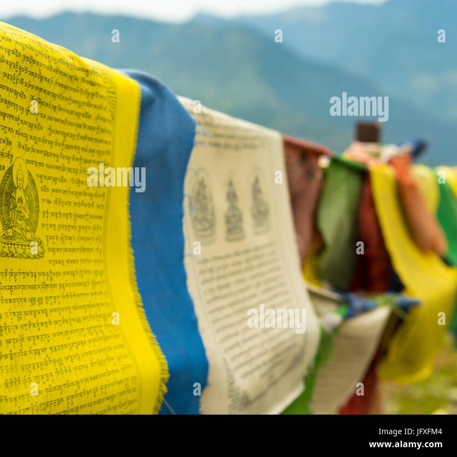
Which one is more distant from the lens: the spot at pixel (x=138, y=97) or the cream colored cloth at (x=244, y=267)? the cream colored cloth at (x=244, y=267)
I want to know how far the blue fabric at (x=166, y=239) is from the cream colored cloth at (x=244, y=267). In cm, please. roughly 15.5 cm
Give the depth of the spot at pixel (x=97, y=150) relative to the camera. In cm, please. roughly 57.8 cm
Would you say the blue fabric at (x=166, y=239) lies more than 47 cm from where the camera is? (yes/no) yes
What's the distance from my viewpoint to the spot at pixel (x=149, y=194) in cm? roughly 62.9 cm
